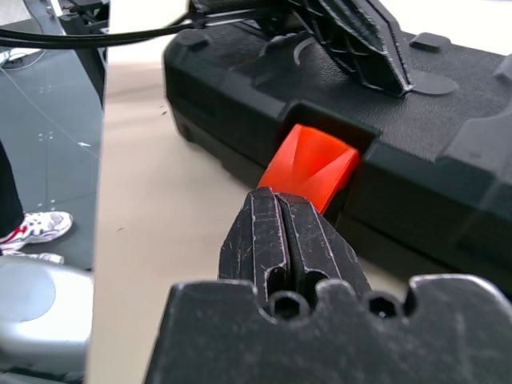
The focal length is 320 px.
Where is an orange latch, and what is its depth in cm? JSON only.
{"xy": [312, 163], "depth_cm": 11.2}
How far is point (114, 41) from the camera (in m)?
0.224
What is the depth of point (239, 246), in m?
0.069
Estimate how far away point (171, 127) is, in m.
0.231
